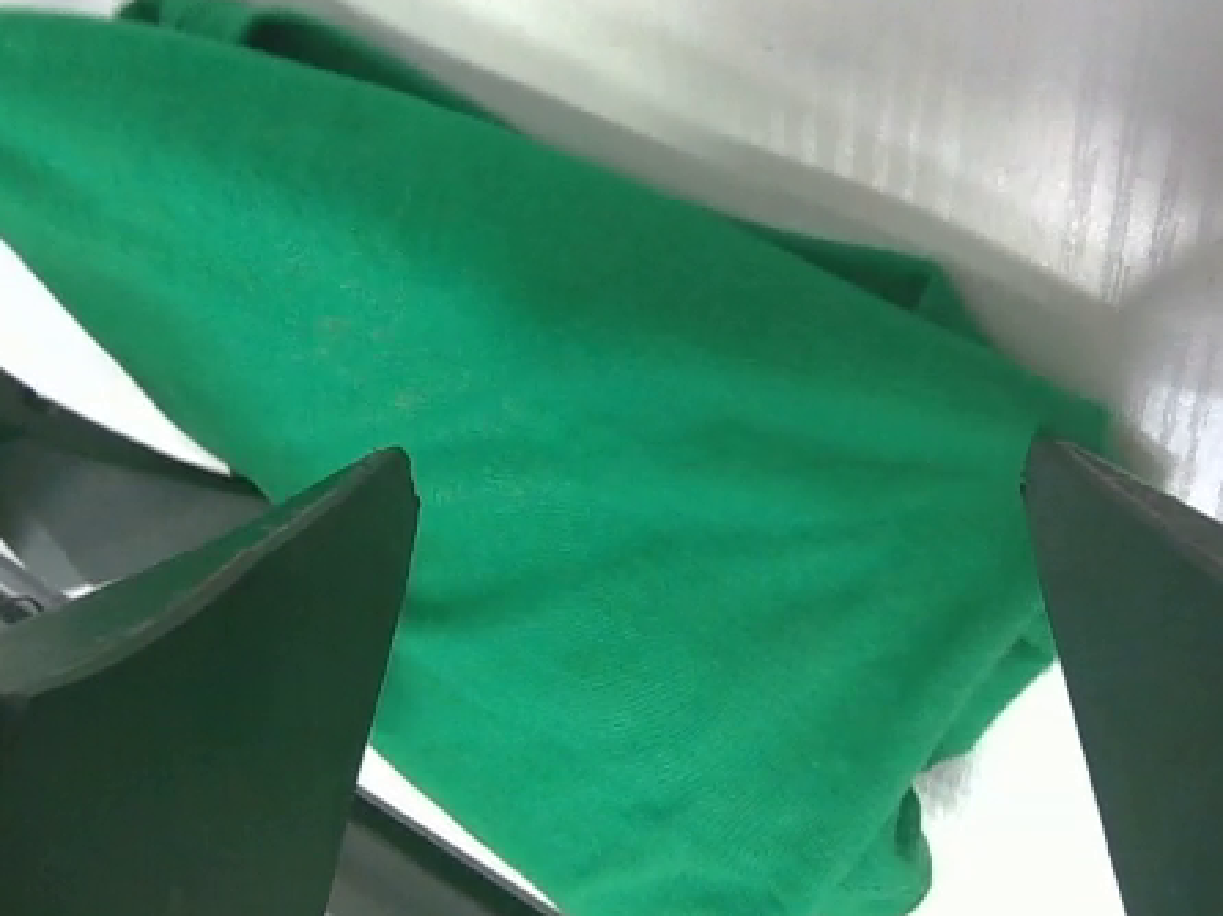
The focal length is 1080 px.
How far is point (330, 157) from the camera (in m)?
0.193
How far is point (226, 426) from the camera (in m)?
0.254
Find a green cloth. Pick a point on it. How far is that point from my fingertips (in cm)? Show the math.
Where the fingertips would meet: pixel (718, 463), depth ≈ 14.9 cm
Green cloth: pixel (719, 593), depth ≈ 20.3 cm
Ahead = object depth - fingertip depth = 20.3 - 14.9 = 5.4 cm
Right of the fingertips ≈ 0.0 cm
Down from the fingertips ≈ 3.1 cm
Total distance = √(ahead² + right² + down²) = √(5.4² + 0.0² + 3.1²) = 6.2 cm
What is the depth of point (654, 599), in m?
0.210
